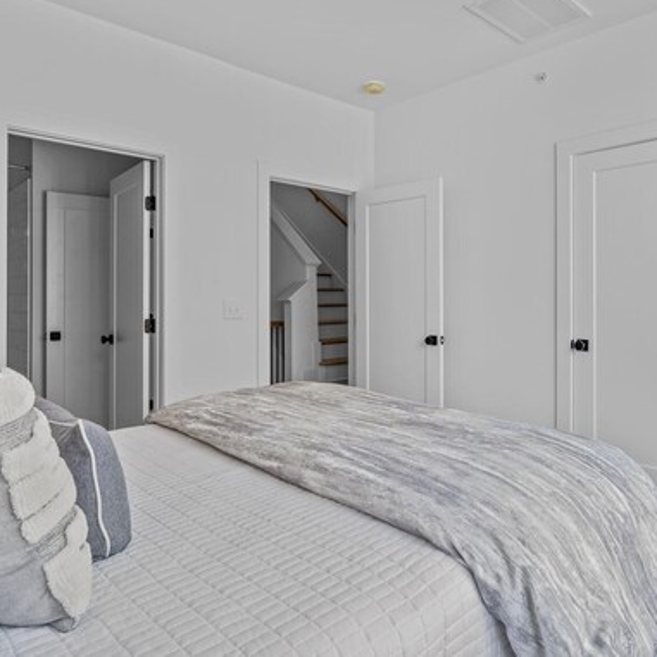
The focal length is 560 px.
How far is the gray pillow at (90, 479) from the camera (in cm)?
115.1
